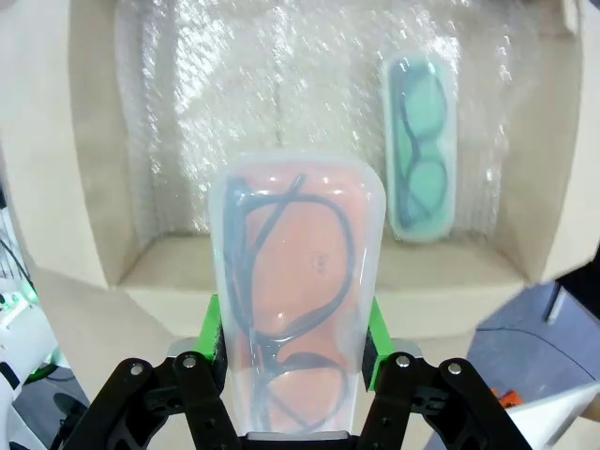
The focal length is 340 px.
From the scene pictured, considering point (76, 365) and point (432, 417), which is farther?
point (76, 365)

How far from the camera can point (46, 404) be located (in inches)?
77.28

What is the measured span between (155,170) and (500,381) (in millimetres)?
2114

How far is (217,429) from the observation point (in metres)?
0.07

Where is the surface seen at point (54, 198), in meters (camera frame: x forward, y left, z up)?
(0.211, 0.189, 0.025)

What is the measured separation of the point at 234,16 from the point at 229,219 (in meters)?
0.23

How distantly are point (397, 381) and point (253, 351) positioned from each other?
0.05m

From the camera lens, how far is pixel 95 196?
216 millimetres

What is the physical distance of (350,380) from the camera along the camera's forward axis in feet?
0.41

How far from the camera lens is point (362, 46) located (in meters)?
0.26

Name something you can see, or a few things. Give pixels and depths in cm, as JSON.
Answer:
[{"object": "pink pack", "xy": [295, 300], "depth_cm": 11.1}, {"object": "mint pack", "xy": [419, 149], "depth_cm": 27.1}]

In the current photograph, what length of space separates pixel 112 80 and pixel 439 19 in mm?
283

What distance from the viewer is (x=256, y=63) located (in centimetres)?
26.4

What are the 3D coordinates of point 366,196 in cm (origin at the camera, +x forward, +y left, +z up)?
(10.4, -2.0, 1.1)

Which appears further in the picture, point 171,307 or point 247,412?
point 171,307

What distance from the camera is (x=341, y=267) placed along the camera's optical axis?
0.11m

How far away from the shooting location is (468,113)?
0.28m

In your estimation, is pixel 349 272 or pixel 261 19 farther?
pixel 261 19
